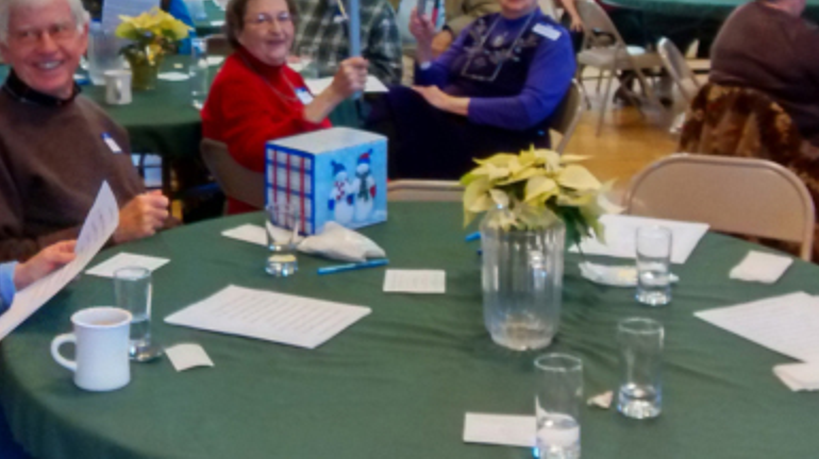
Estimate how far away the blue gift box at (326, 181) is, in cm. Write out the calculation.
Edge pixels: (265, 181), (387, 181)
Physical size ≈ 25.4 cm
Size in pixels = 387 − 265 = 122 px
Focal length ≈ 1280 px
Depth = focal length × physical size ÷ size in pixels = 1280 × 25.4 ÷ 122 = 266.5 cm
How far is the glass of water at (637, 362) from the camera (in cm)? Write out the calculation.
Edge pixels: (641, 317), (639, 419)
Physical size ≈ 14.1 cm
Size in pixels = √((641 − 639)² + (419 − 317)²) = 102 px
Depth = focal length × physical size ÷ size in pixels = 1280 × 14.1 ÷ 102 = 176.9 cm
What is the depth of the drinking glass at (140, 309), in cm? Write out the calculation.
Edge pixels: (131, 266), (139, 361)
Physical size ≈ 15.0 cm
Size in pixels = √((139 − 131)² + (361 − 266)²) = 95 px
Depth = focal length × physical size ÷ size in pixels = 1280 × 15.0 ÷ 95 = 202.1 cm
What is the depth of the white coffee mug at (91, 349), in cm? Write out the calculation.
Edge pixels: (91, 306), (91, 391)
Physical size ≈ 12.2 cm
Size in pixels = 391 − 306 = 85 px
Depth = focal length × physical size ÷ size in pixels = 1280 × 12.2 ÷ 85 = 183.7 cm
